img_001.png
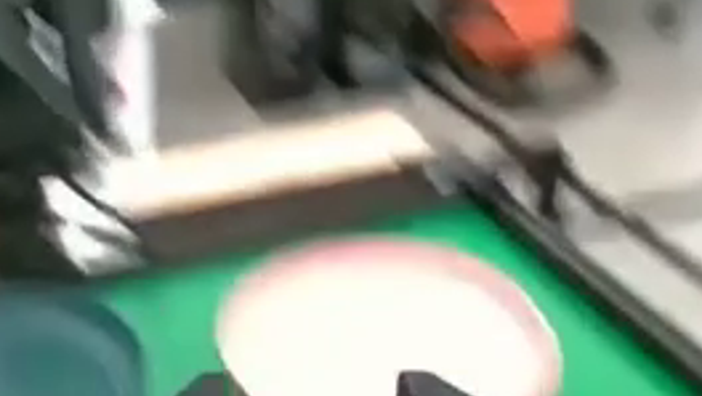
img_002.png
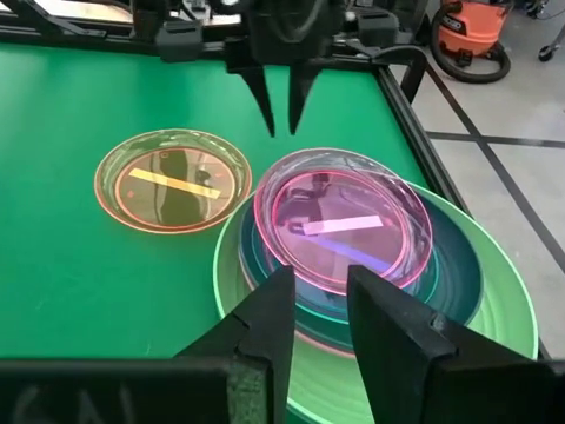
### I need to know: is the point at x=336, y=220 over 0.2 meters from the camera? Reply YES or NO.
YES.

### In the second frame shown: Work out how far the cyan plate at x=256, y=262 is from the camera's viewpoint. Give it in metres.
0.29

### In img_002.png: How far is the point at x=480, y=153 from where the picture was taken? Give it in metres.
2.05

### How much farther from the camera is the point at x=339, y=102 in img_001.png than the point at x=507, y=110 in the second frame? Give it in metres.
0.71

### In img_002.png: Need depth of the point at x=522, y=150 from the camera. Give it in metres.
2.12

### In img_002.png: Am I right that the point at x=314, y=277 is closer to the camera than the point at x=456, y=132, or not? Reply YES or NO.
YES.

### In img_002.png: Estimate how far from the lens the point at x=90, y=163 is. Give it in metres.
0.41

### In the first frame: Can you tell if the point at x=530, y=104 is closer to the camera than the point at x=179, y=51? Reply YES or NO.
YES.

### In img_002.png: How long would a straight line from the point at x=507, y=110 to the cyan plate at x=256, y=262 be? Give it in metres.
2.65

